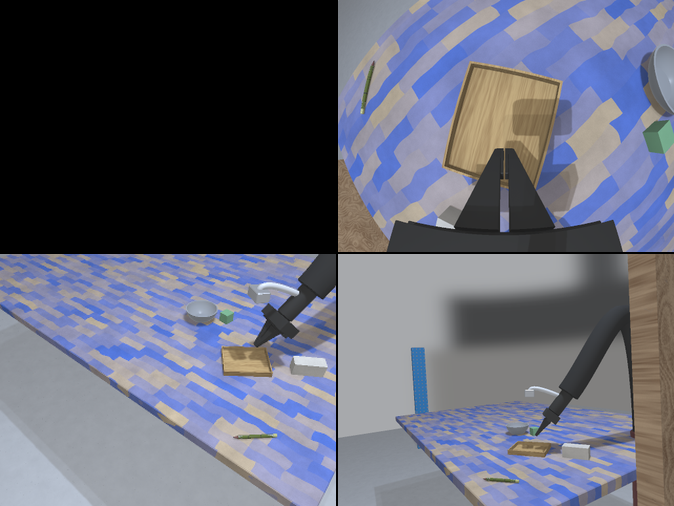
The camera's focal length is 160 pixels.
- What is the depth value of the bowl located at [664, 76]?
(1) 44.6 cm (2) 77.5 cm (3) 25.7 cm (4) 14.8 cm
- (4)
- I'd like the distance from the camera to point [551, 143].
(1) 78.1 cm (2) 46.5 cm (3) 27.7 cm (4) 16.5 cm
- (4)
- So how far is the tray located at [501, 119] from the pen located at [367, 88]?
(1) 22.3 cm (2) 14.6 cm
- (1)
- Distance of point [347, 61] from the lens?
(1) 219.3 cm (2) 446.9 cm (3) 107.6 cm
- (3)
- Estimate how far from the lens the pen located at [367, 88] is.
(1) 18.7 cm (2) 10.3 cm
- (1)
